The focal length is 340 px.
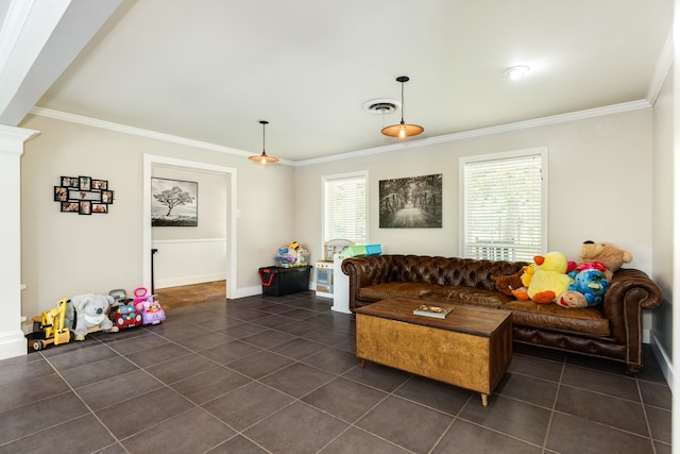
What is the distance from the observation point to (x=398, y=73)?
301cm

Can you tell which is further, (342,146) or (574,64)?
(342,146)

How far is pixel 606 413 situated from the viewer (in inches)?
89.2

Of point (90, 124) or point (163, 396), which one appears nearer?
point (163, 396)

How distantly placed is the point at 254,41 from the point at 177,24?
513 millimetres

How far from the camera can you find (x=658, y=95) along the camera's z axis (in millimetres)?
3270

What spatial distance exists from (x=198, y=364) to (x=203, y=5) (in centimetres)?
288

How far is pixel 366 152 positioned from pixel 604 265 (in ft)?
12.2

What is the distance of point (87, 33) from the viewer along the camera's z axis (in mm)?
1844

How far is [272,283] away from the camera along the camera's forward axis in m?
6.07

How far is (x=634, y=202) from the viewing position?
366 cm

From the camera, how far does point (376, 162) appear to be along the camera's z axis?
19.0 ft

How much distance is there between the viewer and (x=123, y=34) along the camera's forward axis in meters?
2.39

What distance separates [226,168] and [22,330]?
11.0ft

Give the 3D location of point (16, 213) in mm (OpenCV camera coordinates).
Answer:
(-3287, -140, 3414)

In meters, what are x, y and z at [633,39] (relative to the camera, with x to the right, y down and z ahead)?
(2.14, -1.36, 2.45)

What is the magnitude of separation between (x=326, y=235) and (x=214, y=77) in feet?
12.7

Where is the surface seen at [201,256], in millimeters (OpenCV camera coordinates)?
(-3167, 680, 7676)

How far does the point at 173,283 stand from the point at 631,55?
783cm

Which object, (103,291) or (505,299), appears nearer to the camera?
(505,299)

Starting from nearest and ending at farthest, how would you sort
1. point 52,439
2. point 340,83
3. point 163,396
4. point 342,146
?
point 52,439
point 163,396
point 340,83
point 342,146

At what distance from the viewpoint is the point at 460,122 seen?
14.3 ft

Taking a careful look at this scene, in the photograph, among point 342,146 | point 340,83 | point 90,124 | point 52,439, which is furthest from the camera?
point 342,146
